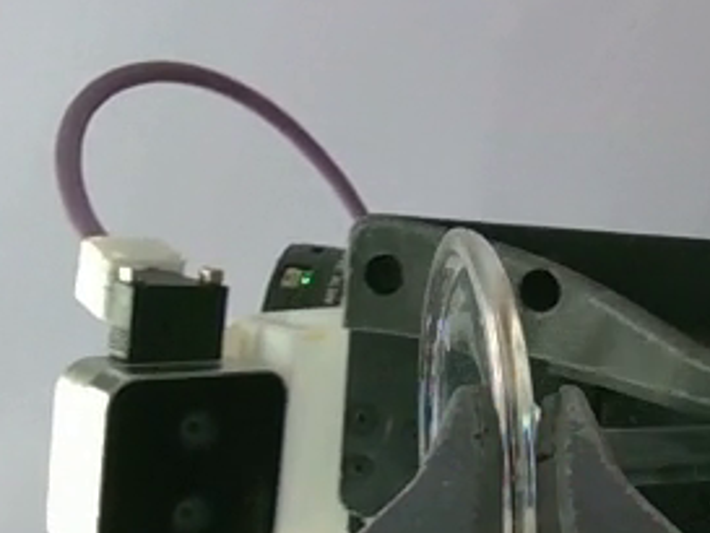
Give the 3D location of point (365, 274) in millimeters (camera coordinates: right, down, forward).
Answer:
(3, 2, 217)

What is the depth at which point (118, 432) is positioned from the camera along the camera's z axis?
8.88 inches

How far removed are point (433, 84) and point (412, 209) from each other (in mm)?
91

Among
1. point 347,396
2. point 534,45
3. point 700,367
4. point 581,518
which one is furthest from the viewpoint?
point 534,45

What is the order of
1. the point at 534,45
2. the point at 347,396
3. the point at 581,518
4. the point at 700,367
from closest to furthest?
the point at 581,518 → the point at 700,367 → the point at 347,396 → the point at 534,45

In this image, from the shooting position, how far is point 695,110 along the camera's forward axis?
79.8 centimetres

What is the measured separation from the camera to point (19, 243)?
839 mm

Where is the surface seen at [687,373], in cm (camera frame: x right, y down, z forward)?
(5.2, 1.7, 17.0)

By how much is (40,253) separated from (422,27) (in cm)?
31.4

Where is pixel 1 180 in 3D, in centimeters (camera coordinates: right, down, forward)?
(-24.2, -6.0, 83.7)

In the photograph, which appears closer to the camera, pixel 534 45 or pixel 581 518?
pixel 581 518

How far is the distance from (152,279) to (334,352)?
39 millimetres

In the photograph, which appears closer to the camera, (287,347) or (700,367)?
(700,367)

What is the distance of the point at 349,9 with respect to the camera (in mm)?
812

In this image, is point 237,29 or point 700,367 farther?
point 237,29

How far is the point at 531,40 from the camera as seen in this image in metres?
0.804

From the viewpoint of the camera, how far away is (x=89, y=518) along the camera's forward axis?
22.6 cm

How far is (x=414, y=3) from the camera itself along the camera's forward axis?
808 mm

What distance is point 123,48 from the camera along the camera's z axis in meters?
0.825

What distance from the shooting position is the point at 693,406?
169 mm

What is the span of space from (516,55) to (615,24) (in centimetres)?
7.6

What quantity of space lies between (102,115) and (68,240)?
0.091 metres

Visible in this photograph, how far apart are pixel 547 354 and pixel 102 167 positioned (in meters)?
0.672
